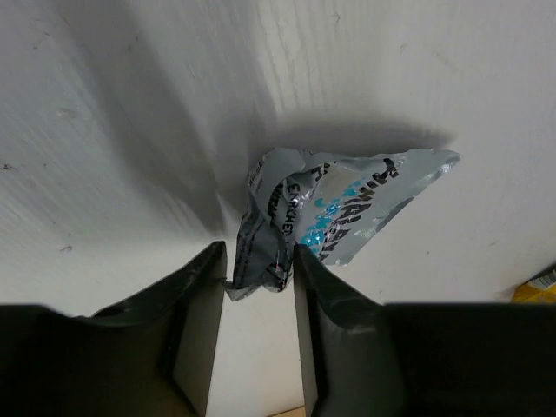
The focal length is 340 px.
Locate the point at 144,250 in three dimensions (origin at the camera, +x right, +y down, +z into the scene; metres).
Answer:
(-0.057, 0.017, 0.152)

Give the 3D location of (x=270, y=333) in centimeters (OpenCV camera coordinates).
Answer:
(-0.1, 9.1, 25.6)

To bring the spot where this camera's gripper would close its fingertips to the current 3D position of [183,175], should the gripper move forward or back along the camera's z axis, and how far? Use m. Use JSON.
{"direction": "back", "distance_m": 0.023}

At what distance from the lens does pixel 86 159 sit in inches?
4.38

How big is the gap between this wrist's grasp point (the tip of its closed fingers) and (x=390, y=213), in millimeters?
61

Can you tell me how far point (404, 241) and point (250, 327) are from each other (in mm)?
119

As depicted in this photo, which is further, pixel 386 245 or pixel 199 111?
pixel 386 245

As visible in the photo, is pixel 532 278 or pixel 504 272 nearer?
pixel 504 272

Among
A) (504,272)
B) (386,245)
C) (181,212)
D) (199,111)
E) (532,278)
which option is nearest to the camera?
(199,111)

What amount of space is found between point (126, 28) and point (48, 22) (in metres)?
0.018

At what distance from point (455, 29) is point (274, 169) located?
7.3cm

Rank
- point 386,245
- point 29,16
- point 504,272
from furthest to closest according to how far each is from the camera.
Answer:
point 504,272 > point 386,245 > point 29,16

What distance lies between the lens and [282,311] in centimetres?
23.3

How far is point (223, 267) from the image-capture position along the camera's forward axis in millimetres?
144

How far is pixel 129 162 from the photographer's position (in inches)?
4.57

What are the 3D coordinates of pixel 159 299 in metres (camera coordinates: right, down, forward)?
(-0.028, 0.022, 0.084)

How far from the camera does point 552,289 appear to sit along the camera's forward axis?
28.8cm

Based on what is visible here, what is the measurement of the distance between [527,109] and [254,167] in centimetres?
11.8

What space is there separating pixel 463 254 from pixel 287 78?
192 mm

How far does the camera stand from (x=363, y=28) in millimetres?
101

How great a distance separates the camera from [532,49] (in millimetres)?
121

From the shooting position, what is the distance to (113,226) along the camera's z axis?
13.7 centimetres

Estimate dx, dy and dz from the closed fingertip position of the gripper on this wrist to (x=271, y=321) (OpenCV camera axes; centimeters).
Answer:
(0.5, 6.1, 9.1)

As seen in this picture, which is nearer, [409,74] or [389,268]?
[409,74]

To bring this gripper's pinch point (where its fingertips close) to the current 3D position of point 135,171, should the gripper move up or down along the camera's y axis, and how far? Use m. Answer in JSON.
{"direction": "up", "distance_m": 0.031}

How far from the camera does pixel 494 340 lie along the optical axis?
0.104 ft

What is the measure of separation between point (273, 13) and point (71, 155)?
76 millimetres
